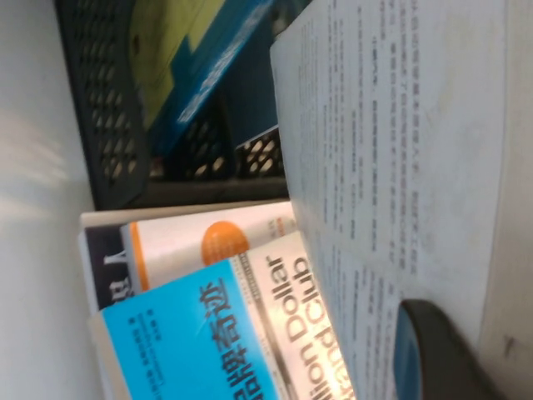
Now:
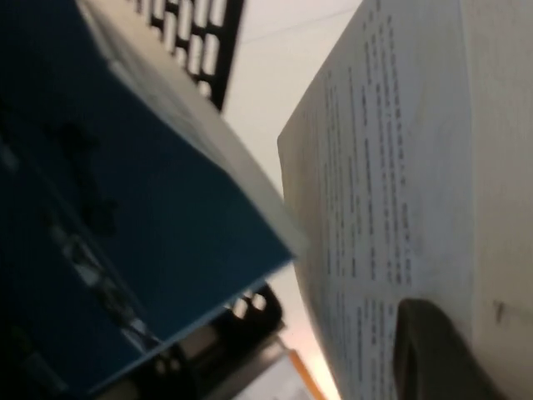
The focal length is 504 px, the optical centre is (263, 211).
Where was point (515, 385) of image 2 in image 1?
on the gripper
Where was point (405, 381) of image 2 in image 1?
on the gripper
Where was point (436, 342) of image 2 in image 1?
on the gripper
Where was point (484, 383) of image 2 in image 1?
on the gripper
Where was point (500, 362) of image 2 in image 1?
on the gripper
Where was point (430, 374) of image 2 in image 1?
on the gripper
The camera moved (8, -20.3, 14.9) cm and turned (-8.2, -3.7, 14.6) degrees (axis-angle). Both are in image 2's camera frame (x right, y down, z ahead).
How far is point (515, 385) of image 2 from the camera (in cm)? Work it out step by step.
Match in image 1: it moves with the camera, so can't triangulate
Depth ~ 9.7 cm
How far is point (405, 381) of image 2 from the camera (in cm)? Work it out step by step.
Match in image 1: it moves with the camera, so can't triangulate
Depth ~ 10.2 cm
